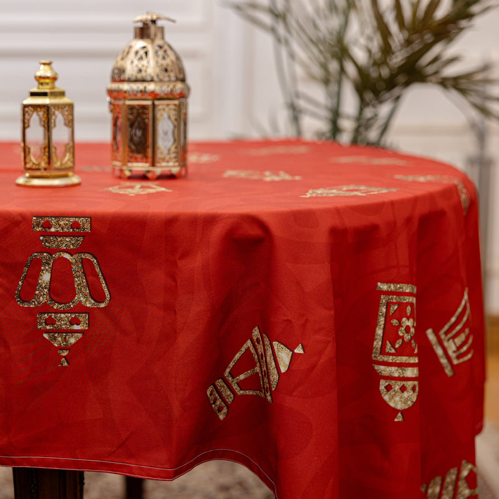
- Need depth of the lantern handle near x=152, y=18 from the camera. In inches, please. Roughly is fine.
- About 55 inches.
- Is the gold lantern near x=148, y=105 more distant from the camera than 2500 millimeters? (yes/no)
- No.
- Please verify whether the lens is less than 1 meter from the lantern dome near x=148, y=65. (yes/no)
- No.
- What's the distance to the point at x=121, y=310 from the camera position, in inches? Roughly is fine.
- About 46 inches.
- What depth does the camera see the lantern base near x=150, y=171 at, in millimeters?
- About 1407 millimeters.
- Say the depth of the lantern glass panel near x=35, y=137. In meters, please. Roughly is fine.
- About 1.35 meters.
